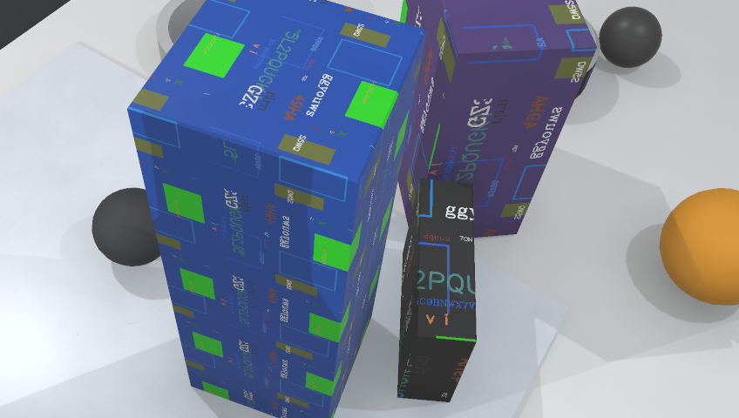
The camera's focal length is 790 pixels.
1. I'm trying to figure out how much farther back the spot at [660, 213] is than the box near [491, 99]. Any idea?
(a) 127 mm
(b) 66 mm
(a)
2. Where along the depth axis is the ball near [125, 228], counting from the camera?
(a) 238 mm
(b) 411 mm
(b)
3. How much larger is the depth of the spot at [417, 367] than that of the spot at [392, 34]?
(a) 114 mm
(b) 226 mm
(a)
4. I need the actual distance from the ball near [125, 228] to the box near [491, 99], not the on-screen one.
(a) 198 mm
(b) 100 mm
(a)
5. depth of the spot at [407, 192] relative to the spot at [281, 70], how much more
(a) 218 mm
(b) 463 mm
(c) 2088 mm
(d) 983 mm
(a)
6. How far is the spot at [265, 36] from where the picture was taken?
(a) 170 mm
(b) 259 mm
(b)
7. The spot at [505, 269] closer than 300 mm to the lens?
(a) No
(b) Yes
(a)
